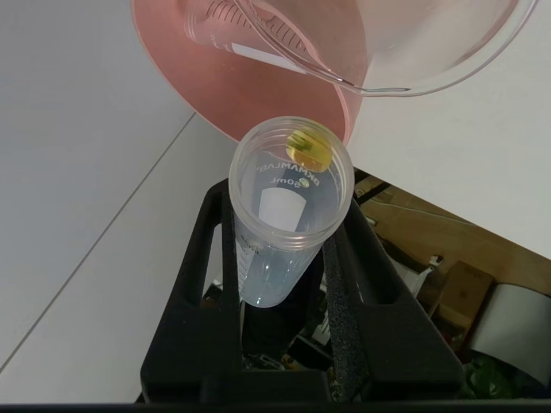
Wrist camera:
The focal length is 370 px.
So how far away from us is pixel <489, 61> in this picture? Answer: 21.1 cm
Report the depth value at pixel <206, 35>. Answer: 24.0 cm
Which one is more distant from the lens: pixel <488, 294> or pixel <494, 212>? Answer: pixel <488, 294>
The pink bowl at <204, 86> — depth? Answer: 28.0 cm
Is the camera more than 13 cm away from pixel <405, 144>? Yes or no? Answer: yes
